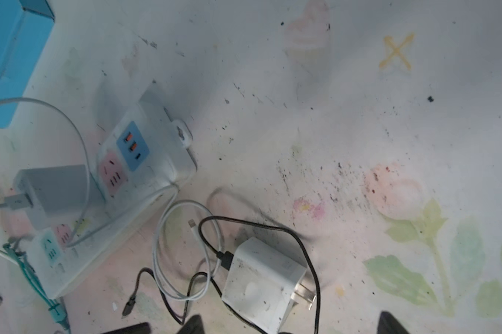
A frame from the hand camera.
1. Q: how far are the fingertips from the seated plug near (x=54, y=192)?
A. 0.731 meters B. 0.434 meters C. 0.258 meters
C
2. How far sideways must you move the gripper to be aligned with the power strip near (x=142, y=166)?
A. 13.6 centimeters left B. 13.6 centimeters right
A
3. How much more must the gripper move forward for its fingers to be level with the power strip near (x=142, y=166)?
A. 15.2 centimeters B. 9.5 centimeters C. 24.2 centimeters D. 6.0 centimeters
A
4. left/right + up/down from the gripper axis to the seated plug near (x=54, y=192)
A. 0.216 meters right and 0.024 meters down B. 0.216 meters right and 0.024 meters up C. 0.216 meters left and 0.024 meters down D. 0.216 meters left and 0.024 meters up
C
